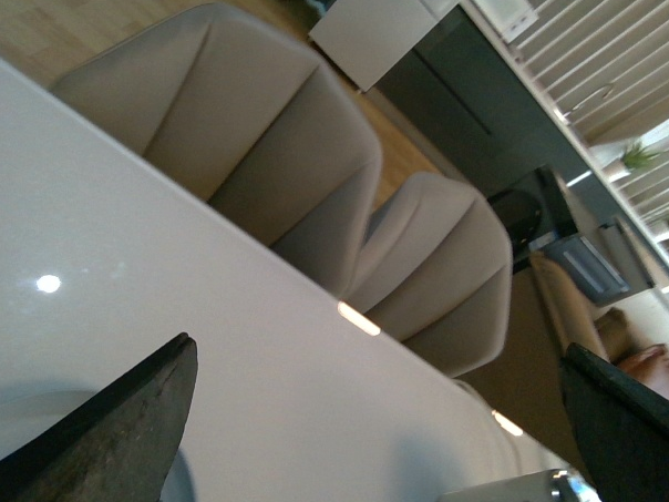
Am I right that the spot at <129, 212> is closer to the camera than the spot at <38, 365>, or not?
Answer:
No
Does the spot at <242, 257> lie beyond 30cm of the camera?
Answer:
Yes
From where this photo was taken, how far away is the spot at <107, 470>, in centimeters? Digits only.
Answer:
7
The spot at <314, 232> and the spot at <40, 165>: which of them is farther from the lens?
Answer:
spot at <314, 232>
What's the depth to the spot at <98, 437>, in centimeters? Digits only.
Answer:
7
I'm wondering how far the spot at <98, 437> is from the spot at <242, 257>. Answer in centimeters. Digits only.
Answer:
55
